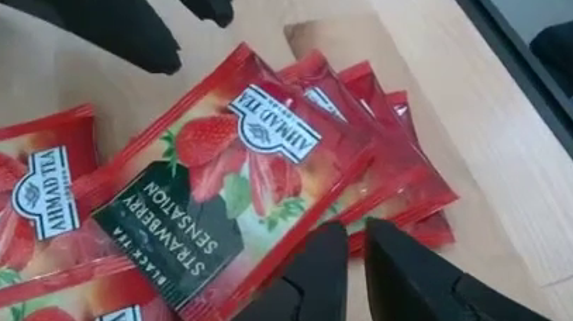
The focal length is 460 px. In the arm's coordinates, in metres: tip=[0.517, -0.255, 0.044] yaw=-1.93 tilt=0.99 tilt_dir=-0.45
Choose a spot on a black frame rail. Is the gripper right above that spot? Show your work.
Black frame rail: pixel (531, 78)
Where the gripper would land: (326, 288)
Offset right in the image ≈ 0.096 m
Offset up in the image ≈ 0.100 m
Image right, in the arm's axes = (cos(yaw), sin(yaw)) = (cos(-1.93), sin(-1.93)) = (-0.352, -0.936)
Image up, in the arm's axes = (-sin(yaw), cos(yaw)) = (0.936, -0.352)
Move = offset right × image right + offset up × image up = 0.096 × (-0.352, -0.936) + 0.100 × (0.936, -0.352) = (0.060, -0.125) m
New position = tip + move = (0.517, -0.255) + (0.060, -0.125) = (0.577, -0.380) m
Length of the move = √(0.060² + (-0.125)²) = 0.139 m
Lined up (within 0.02 m)? 0.139 ≥ 0.02, so no
